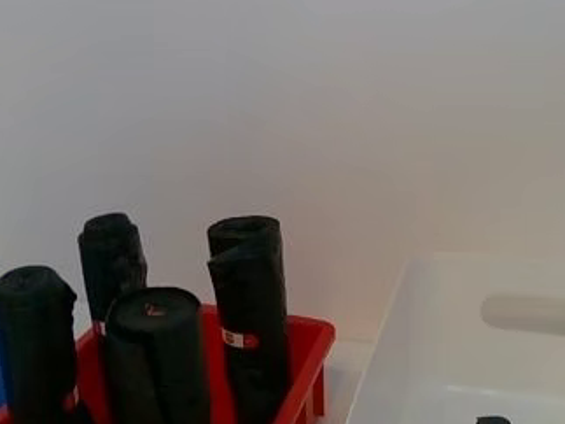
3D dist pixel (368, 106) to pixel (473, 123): 3.3 inches
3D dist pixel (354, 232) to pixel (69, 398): 11.0 inches
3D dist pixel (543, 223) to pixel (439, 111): 4.7 inches
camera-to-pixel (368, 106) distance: 21.5 inches
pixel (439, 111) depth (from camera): 20.9 inches
